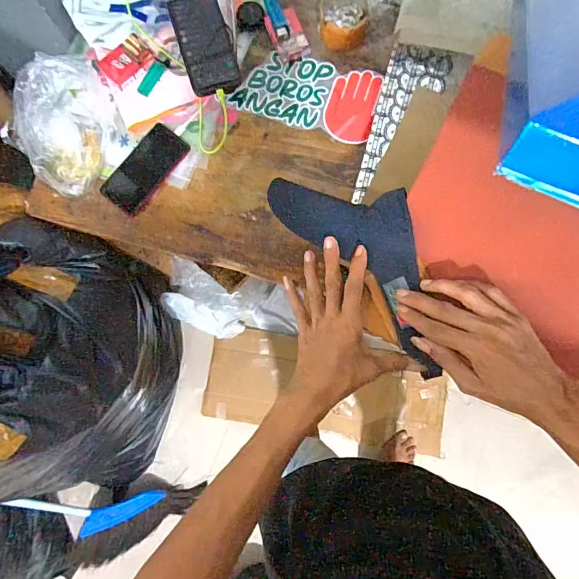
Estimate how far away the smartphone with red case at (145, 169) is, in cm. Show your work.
Edge pixels: (175, 133), (115, 205)
Real size: about 15.7 cm
Apparent size = sqrt((175 - 115)^2 + (205 - 133)^2) = 94 px
Focal length: about 400 px
Distance = focal length * real size / apparent size = 400 * 15.7 / 94 = 66.8 cm
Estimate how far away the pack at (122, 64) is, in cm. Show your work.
Edge pixels: (106, 78), (147, 45)
Real size: about 9.0 cm
Apparent size = sqrt((147 - 106)^2 + (78 - 45)^2) = 53 px
Distance = focal length * real size / apparent size = 400 * 9.0 / 53 = 67.9 cm
